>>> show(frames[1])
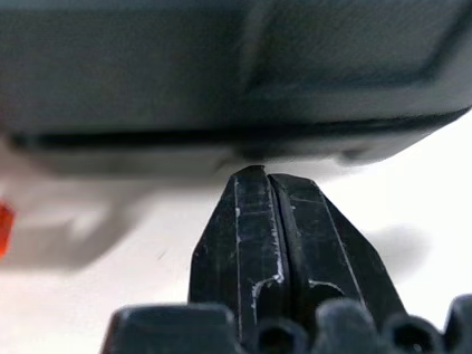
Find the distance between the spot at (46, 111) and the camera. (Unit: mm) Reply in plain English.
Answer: 69mm or so.
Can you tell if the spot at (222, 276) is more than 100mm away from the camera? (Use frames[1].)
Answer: No
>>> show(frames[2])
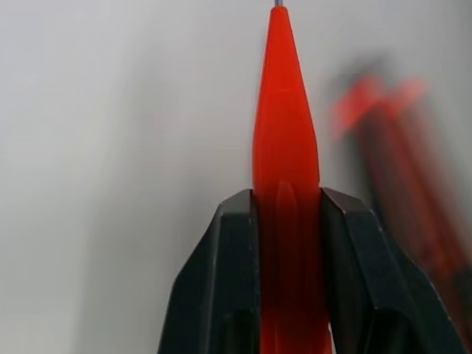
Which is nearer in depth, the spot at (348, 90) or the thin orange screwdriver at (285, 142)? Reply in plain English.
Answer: Going with the thin orange screwdriver at (285, 142).
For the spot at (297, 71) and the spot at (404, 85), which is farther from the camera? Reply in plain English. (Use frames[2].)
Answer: That's the spot at (404, 85).
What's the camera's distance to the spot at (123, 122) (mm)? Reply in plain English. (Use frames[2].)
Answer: Maybe 145mm.
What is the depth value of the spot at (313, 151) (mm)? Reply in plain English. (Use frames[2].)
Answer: About 89mm from the camera.
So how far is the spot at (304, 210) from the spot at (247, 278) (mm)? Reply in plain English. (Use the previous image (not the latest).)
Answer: It's about 18mm.
